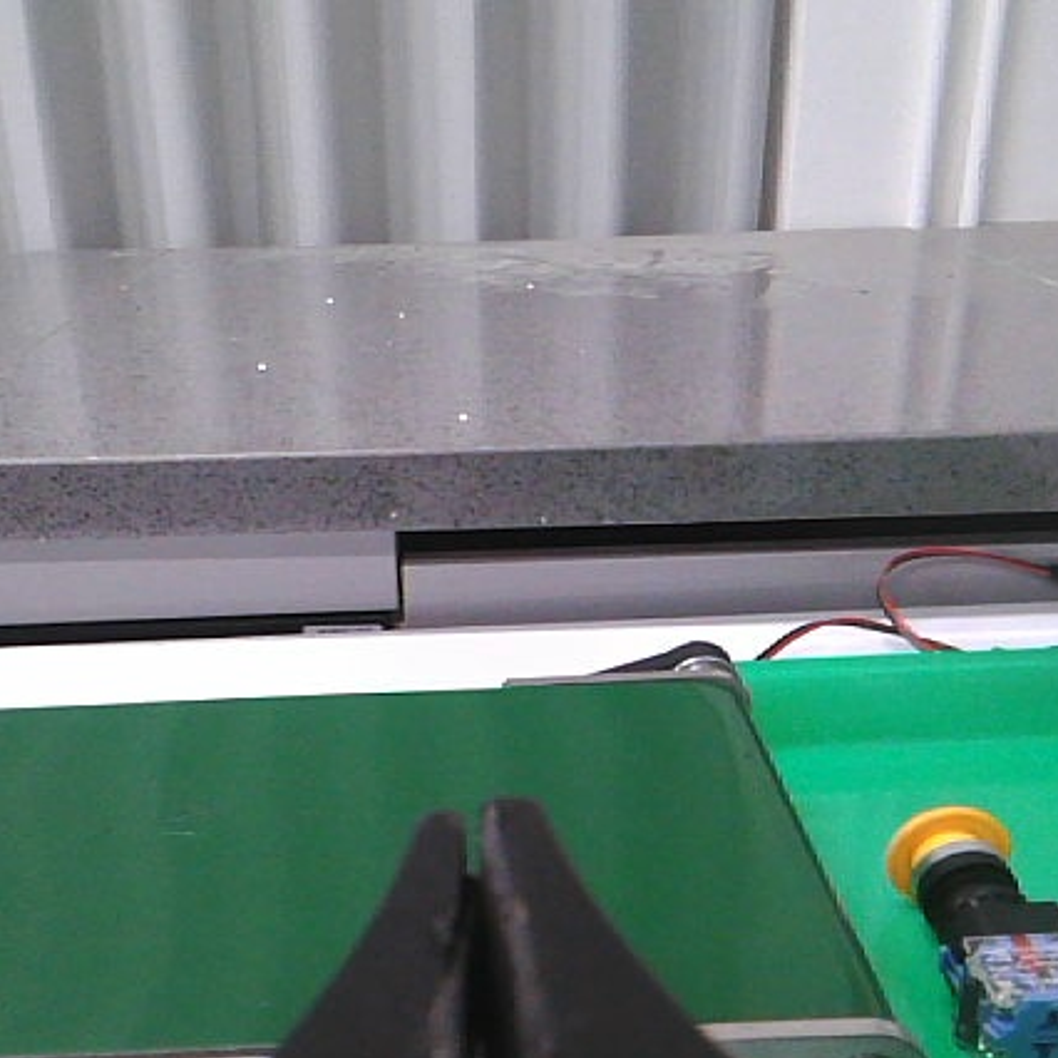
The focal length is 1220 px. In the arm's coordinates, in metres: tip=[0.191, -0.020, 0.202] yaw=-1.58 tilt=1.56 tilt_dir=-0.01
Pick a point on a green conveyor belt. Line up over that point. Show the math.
Green conveyor belt: at (202, 872)
Where the gripper would land: below the picture
Error right in the picture ≈ -0.077 m
Error up in the picture ≈ 0.170 m
Picture right, in the arm's axes = (cos(yaw), sin(yaw)) = (cos(-1.58), sin(-1.58)) = (-0.009, -1.000)
Picture up, in the arm's axes = (-sin(yaw), cos(yaw)) = (1.000, -0.009)
Move = error right · picture right + error up · picture up = -0.077 · (-0.009, -1.000) + 0.170 · (1.000, -0.009) = (0.171, 0.075) m
Goal = tip + move = (0.191, -0.020) + (0.171, 0.075) = (0.362, 0.055) m
Length of the move = √(0.171² + 0.075²) = 0.187 m
Lined up before the move (within 0.02 m)? 0.187 ≥ 0.02, so no
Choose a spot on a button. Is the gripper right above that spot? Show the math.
Button: at (997, 935)
Where the gripper would land: below the picture
Error right in the picture ≈ 0.137 m
Error up in the picture ≈ 0.185 m
Picture right, in the arm's axes = (cos(yaw), sin(yaw)) = (cos(-1.58), sin(-1.58)) = (-0.009, -1.000)
Picture up, in the arm's axes = (-sin(yaw), cos(yaw)) = (1.000, -0.009)
Move = error right · picture right + error up · picture up = 0.137 · (-0.009, -1.000) + 0.185 · (1.000, -0.009) = (0.184, -0.139) m
Goal = tip + move = (0.191, -0.020) + (0.184, -0.139) = (0.375, -0.159) m
Length of the move = √(0.184² + (-0.139)²) = 0.231 m
Lined up (within 0.02 m)? 0.231 ≥ 0.02, so no
